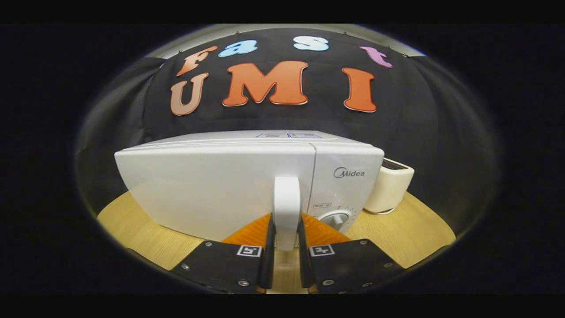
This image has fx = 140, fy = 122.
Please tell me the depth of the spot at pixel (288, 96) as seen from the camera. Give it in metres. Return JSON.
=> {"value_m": 0.533}
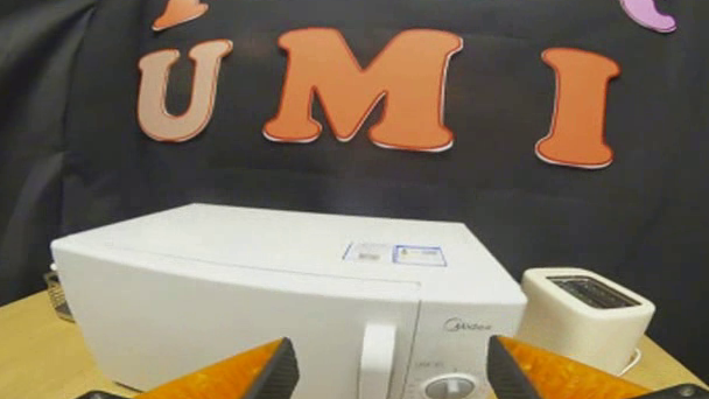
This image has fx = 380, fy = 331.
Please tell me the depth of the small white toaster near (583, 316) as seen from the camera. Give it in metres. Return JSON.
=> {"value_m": 0.337}
